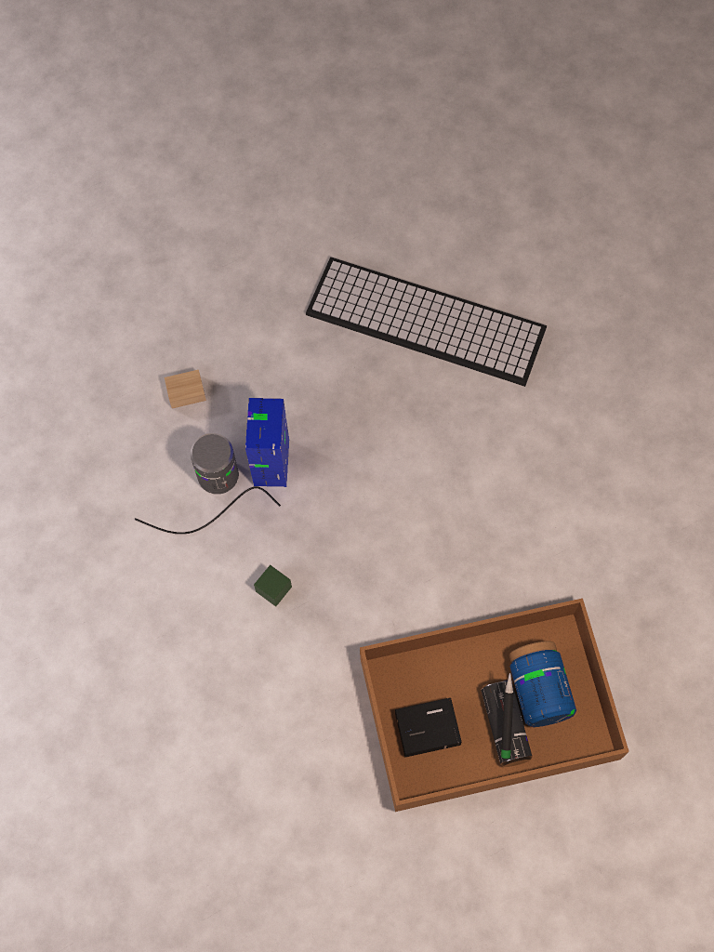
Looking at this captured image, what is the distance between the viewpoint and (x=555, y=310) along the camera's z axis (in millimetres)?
2412

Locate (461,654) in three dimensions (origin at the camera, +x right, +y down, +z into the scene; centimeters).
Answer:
(17.7, 30.2, 216.2)

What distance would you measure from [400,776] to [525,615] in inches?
13.20

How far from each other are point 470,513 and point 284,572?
0.344 metres

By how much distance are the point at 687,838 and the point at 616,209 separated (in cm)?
118.9

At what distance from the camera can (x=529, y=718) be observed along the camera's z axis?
2057mm

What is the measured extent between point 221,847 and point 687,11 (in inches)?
75.63

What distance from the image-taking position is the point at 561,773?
6.837 feet

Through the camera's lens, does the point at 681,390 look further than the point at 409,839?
Yes

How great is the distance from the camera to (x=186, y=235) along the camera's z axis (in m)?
2.481

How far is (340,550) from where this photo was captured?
2236 mm

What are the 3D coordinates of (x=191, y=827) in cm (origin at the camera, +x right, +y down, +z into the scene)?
(-26.8, 56.8, 206.1)

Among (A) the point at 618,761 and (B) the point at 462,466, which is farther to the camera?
(B) the point at 462,466

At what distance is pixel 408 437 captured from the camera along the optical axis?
231.6 centimetres

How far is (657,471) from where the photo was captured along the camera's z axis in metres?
2.287

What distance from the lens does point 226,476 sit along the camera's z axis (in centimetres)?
221.5

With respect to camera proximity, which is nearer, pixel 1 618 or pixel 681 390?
pixel 1 618
